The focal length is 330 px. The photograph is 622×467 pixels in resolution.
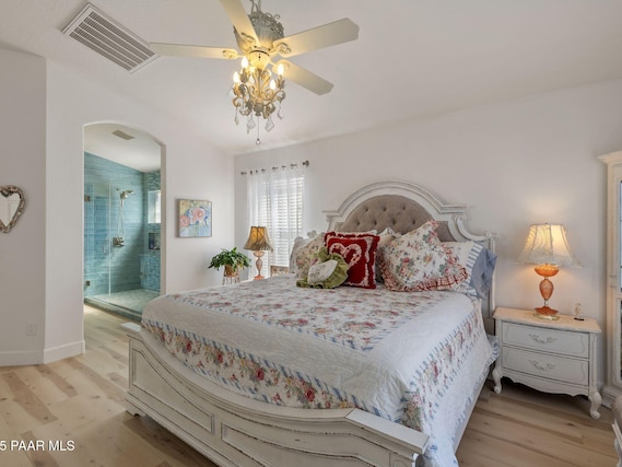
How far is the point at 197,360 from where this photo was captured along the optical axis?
1.73 metres

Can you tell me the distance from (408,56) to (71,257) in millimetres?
3565

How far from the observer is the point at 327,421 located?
1157 millimetres

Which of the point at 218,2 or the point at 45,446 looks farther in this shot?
the point at 218,2

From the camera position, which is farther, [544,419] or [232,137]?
[232,137]

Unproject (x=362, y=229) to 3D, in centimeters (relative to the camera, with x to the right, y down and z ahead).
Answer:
(52, -4, 333)

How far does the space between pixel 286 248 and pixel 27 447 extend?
9.12 feet

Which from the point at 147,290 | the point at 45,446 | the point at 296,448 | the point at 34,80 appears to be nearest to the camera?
the point at 296,448

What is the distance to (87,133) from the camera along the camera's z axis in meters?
4.80

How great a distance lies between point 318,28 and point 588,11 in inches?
61.1

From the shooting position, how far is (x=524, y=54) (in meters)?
2.18

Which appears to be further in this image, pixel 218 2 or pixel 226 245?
pixel 226 245

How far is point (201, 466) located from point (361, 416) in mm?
1147

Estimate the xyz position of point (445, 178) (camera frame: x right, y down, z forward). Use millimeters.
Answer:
(1238, -502, 2993)

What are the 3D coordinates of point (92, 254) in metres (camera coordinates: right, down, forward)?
(-3.80, 0.36, 5.75)

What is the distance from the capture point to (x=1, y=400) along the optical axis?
2.40m

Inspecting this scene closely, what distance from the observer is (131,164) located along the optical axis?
613cm

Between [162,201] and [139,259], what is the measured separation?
9.74 ft

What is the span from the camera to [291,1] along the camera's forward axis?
211 centimetres

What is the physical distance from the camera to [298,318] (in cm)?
158

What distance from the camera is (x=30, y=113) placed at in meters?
3.06

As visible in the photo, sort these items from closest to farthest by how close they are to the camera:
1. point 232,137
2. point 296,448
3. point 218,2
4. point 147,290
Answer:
point 296,448 → point 218,2 → point 232,137 → point 147,290

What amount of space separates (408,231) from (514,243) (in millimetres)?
852
